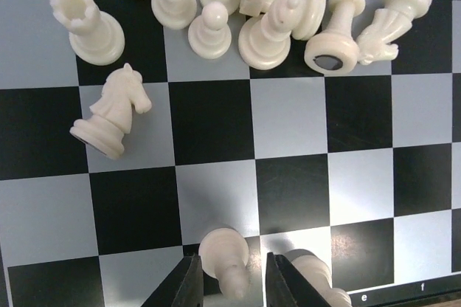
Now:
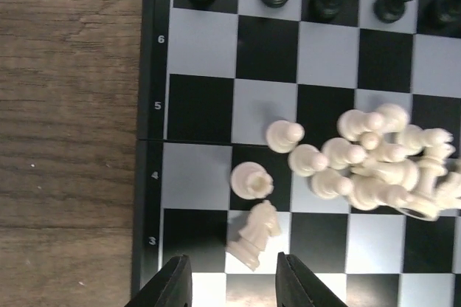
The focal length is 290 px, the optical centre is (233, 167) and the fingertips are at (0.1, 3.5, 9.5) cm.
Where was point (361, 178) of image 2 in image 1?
[253, 21]
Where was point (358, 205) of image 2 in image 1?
[256, 60]
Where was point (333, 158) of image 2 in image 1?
out of view
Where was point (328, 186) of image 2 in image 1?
[207, 33]
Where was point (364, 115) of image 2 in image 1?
out of view
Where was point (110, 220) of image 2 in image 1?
out of view
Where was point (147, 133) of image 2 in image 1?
out of view
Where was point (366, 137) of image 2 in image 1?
out of view
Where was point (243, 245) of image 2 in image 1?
[93, 122]
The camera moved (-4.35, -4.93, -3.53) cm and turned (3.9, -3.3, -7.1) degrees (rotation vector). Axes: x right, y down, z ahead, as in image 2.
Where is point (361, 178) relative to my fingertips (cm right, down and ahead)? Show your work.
In image 1: (253, 21)
Lens distortion: small
Without the rotation = (253, 21) rotated by (-3.9, 3.3, 7.1) degrees = (285, 48)
Shift in y = 48 − 178 = -130 px
Pixels from centre = 48 − 167 = -119 px
Depth = (focal length × move down − pixels from centre × move ahead) / shift = (290 × (-4.93) − (-119) × (-3.53)) / (-130) = (-1429.7 − 420.07) / (-130) = -1849.77 / (-130) = 14.2 cm
Right of the camera = (x − centre x) × depth / focal length = (361 − 233) × 14.2 / 290 = 6.3 cm
Down from the camera = (y − centre y) × depth / focal length = (178 − 167) × 14.2 / 290 = 0.5 cm
From the fingertips = (right, down, depth) − fingertips = (6.3, 0.5, 14.2) − (0.1, 3.5, 9.5) = (6.2, -3.0, 4.7) cm
Between the fingers? no
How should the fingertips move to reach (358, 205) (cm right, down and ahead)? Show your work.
In image 1: (256, 60)
Lens distortion: small
Without the rotation = (256, 60) rotated by (-3.9, 3.3, 7.1) degrees = (284, 86)
Shift in y = 86 − 205 = -119 px
Pixels from centre = 86 − 167 = -81 px
Depth = (focal length × move down − pixels from centre × move ahead) / shift = (290 × (-4.93) − (-81) × (-3.53)) / (-119) = (-1429.7 − 285.93) / (-119) = -1715.63 / (-119) = 14.4 cm
Right of the camera = (x − centre x) × depth / focal length = (358 − 233) × 14.4 / 290 = 6.2 cm
Down from the camera = (y − centre y) × depth / focal length = (205 − 167) × 14.4 / 290 = 1.9 cm
From the fingertips = (right, down, depth) − fingertips = (6.2, 1.9, 14.4) − (0.1, 3.5, 9.5) = (6.1, -1.6, 4.9) cm
Between the fingers? no
